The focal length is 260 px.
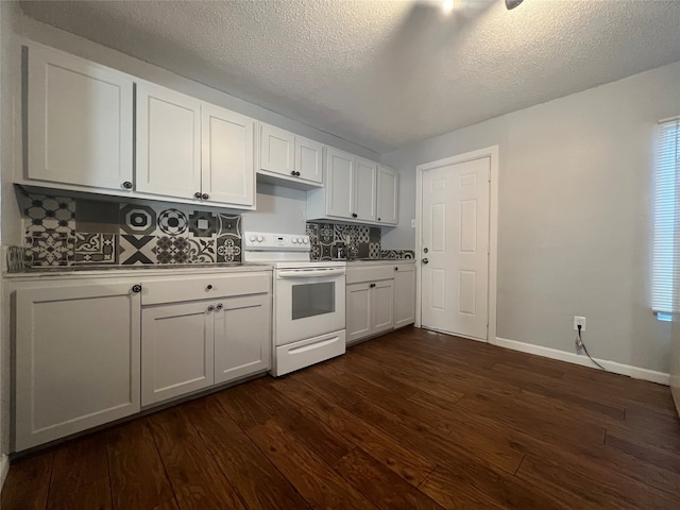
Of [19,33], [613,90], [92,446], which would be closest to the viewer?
[92,446]

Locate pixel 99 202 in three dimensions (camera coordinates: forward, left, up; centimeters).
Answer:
(173, 160, 35)

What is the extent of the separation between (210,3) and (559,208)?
117 inches

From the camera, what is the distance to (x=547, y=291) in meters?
2.37

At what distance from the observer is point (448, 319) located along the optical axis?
3.04 m

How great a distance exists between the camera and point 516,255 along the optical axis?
255 centimetres

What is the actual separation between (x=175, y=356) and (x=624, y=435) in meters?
2.46

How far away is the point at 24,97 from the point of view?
1.29 metres

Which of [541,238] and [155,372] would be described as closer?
[155,372]

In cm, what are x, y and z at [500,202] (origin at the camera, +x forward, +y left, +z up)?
(265, -164, 53)

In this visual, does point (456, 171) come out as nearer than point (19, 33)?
No

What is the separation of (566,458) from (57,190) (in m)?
2.94

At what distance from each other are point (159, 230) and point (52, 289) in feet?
2.77

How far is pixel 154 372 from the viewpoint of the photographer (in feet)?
4.80

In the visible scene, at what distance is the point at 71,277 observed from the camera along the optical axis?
4.05ft

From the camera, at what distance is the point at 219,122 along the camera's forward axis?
1.94 metres

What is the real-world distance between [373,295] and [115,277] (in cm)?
211

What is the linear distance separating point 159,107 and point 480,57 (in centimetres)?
220

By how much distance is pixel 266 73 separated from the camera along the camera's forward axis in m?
2.05

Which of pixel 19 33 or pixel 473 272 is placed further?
pixel 473 272

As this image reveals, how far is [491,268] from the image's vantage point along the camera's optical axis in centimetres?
270

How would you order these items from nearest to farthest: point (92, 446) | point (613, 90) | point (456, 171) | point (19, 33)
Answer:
point (92, 446) < point (19, 33) < point (613, 90) < point (456, 171)

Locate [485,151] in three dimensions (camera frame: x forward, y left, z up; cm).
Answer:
(273, -152, 109)
